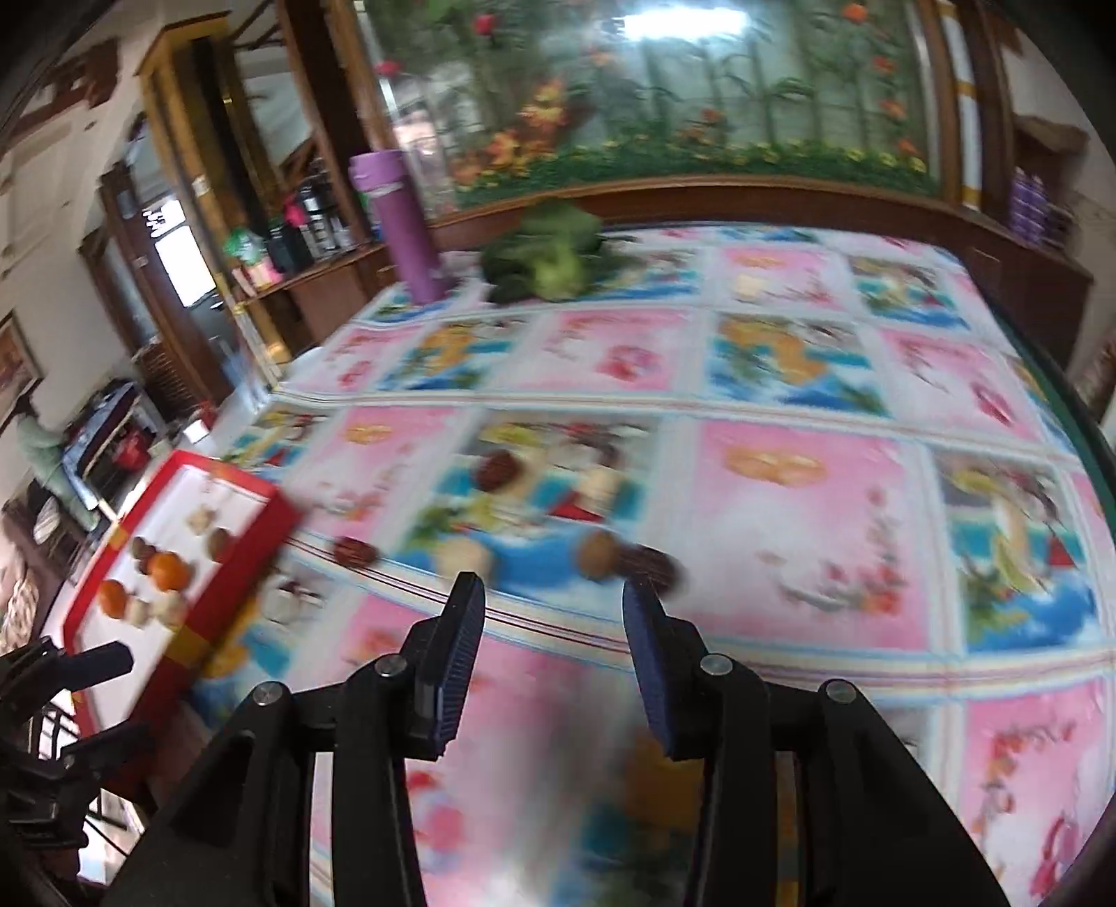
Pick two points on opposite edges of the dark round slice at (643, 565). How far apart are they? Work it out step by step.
Real span: about 2.7 cm
Edges: (618, 553), (677, 581)
Apparent span = sqrt((677 - 618)^2 + (581 - 553)^2) = 65 px
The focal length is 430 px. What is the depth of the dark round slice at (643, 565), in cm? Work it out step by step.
Distance = focal length * real span / apparent span = 430 * 2.7 / 65 = 17.9 cm
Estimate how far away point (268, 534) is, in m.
0.23
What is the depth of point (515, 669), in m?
0.16
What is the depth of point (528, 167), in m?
1.09
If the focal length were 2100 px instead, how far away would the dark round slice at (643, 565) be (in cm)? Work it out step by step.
Distance = focal length * real span / apparent span = 2100 * 2.7 / 65 = 87.2 cm
